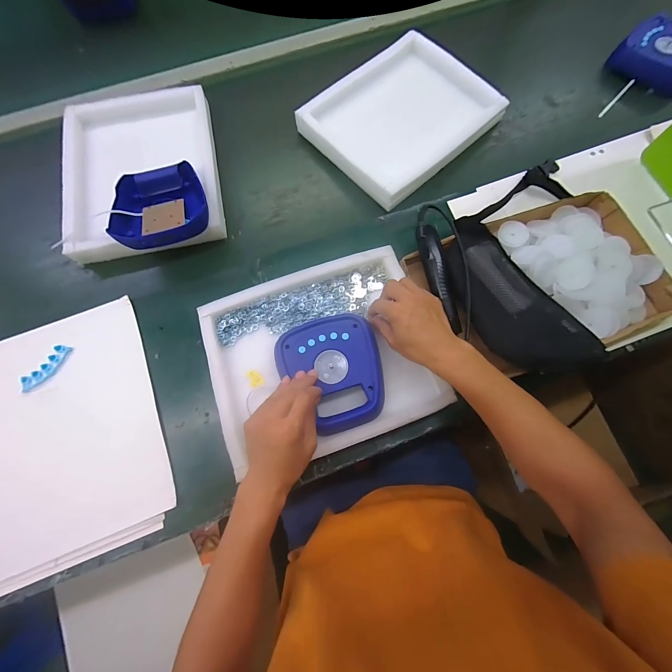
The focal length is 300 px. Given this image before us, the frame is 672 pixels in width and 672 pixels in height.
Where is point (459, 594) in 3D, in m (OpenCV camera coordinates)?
(0.135, 0.281, 0.322)

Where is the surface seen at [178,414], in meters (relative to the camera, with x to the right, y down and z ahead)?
(-0.262, 0.131, 0.493)

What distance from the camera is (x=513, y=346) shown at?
20.06 inches

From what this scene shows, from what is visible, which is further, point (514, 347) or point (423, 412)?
point (514, 347)

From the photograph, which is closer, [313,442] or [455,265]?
[313,442]

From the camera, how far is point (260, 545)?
370 mm

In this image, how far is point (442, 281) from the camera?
50.9 centimetres

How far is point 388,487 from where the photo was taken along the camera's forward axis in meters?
0.57

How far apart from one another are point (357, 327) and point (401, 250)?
0.604ft

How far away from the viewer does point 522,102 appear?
0.66 metres

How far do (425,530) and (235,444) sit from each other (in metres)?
0.32

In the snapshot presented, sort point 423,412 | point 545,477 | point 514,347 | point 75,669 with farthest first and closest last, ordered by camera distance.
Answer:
point 75,669 > point 514,347 > point 423,412 > point 545,477

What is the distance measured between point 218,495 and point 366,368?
300mm

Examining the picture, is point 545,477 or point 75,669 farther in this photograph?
point 75,669

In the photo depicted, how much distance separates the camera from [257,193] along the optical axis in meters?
0.63

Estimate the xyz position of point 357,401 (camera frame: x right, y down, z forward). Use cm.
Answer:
(3.4, 10.1, 46.1)

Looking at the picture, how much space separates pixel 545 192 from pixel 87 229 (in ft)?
2.91

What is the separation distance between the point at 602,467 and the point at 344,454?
32.8 centimetres

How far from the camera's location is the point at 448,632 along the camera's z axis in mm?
274

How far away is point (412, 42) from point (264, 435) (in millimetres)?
847

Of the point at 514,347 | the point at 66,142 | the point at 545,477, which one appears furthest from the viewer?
the point at 66,142

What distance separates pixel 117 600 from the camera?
2.564 ft

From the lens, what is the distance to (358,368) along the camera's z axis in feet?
1.50
